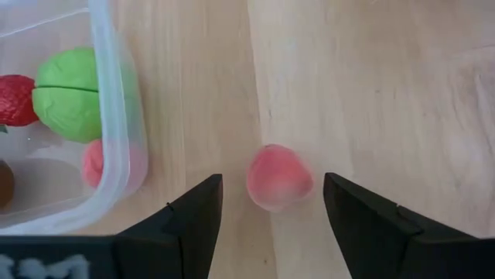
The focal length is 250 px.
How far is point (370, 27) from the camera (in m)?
0.147
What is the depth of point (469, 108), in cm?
13.0
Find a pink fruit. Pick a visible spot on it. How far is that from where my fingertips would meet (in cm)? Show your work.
Where the fingertips would meet: at (273, 184), depth ≈ 10.9 cm
Pink fruit: at (279, 177), depth ≈ 12.2 cm
Forward = object depth - fingertip depth = 12.2 - 10.9 = 1.3 cm
Right of the fingertips ≈ 0.4 cm
Down from the fingertips ≈ -0.1 cm
Straight-line distance = sqrt(forward^2 + right^2 + down^2) = sqrt(1.3^2 + 0.4^2 + (-0.1)^2) = 1.4 cm
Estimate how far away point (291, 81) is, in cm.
14.9
